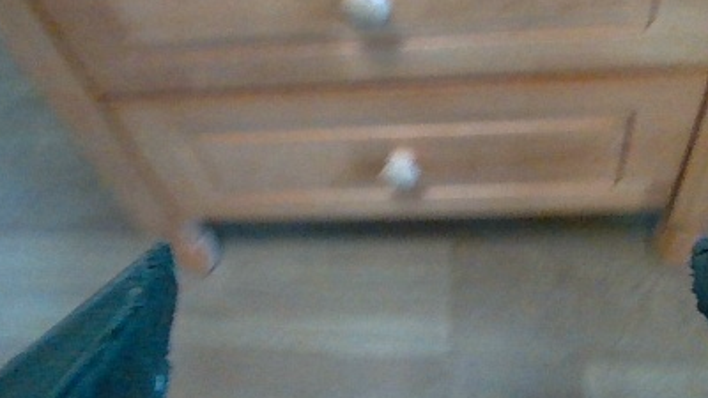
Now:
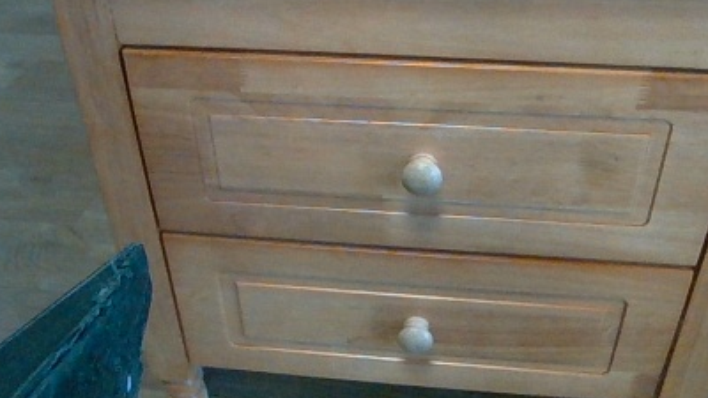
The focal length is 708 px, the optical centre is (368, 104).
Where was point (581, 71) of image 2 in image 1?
out of view
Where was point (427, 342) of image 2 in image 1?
[413, 177]
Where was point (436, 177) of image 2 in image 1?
[382, 5]
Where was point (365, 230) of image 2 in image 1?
[320, 70]
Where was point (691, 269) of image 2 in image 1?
[707, 69]
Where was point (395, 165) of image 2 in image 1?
out of view
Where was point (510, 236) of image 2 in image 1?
[488, 57]
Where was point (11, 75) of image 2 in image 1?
out of view
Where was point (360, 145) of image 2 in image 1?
out of view
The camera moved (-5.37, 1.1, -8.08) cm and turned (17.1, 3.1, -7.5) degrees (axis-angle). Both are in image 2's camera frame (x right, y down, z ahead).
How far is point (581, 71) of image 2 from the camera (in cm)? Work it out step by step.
In image 1: out of view, so can't triangulate
Estimated depth ≈ 40.1 cm
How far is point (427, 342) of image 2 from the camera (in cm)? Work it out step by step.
In image 1: (413, 177)
Lens distortion: small
With the camera's turn undone = (413, 177) rotated by (-17.1, -3.1, 7.5) degrees = (351, 407)
Disparity in x = 351 − 427 = -76 px
Pixels from centre = 351 − 368 = -17 px
Depth = (focal length × move right − pixels from centre × move ahead) ÷ disparity = (708 × (-5.37) − (-17) × (-8.08)) ÷ (-76) = (-3801.96 − 137.36) ÷ (-76) = -3939.32 ÷ (-76) = 51.8 cm
